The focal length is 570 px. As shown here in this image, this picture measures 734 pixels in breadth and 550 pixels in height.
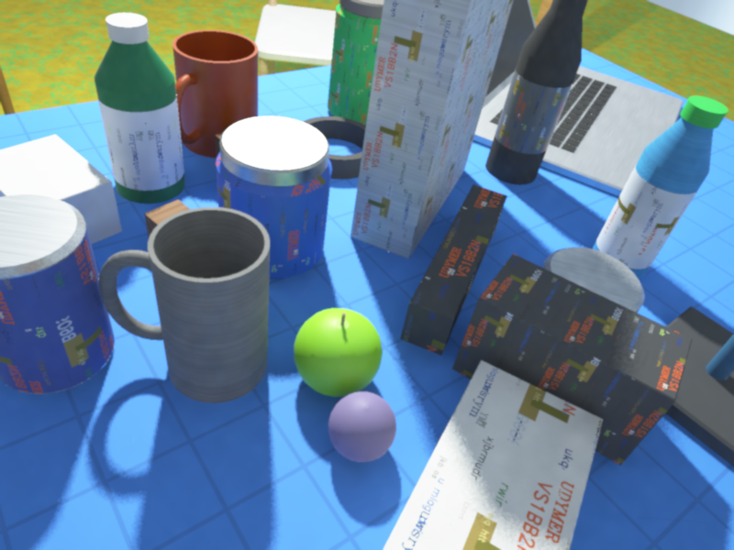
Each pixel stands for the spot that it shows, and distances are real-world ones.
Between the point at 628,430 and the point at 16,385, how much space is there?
39.2 cm

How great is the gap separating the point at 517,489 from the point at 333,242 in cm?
27.6

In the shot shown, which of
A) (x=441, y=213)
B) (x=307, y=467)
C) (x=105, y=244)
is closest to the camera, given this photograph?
(x=307, y=467)

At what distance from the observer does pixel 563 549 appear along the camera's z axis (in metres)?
0.299

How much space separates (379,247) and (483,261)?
0.321 feet

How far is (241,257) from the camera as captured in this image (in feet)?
1.226

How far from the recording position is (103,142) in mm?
591

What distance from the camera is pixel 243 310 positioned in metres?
0.331

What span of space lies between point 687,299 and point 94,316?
0.501 meters

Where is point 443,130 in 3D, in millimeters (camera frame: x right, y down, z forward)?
(60, -114, 444)

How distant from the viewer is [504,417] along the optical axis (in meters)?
0.356

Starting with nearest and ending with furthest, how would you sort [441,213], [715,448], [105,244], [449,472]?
1. [449,472]
2. [715,448]
3. [105,244]
4. [441,213]

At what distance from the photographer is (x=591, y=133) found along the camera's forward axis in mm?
735

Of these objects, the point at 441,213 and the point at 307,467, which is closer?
the point at 307,467

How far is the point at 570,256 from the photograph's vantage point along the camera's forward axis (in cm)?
49.4

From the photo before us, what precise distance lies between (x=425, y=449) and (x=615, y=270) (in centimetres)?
24.0

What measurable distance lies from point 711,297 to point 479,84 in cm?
29.7

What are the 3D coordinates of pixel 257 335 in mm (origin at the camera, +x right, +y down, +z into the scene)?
(-70, 39, 359)

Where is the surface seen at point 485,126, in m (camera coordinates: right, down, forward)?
(0.149, -0.186, 0.708)

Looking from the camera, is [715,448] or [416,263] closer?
[715,448]

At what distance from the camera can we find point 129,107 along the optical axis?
46.1 centimetres

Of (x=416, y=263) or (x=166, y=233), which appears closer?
(x=166, y=233)

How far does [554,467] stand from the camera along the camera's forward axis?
33.4cm
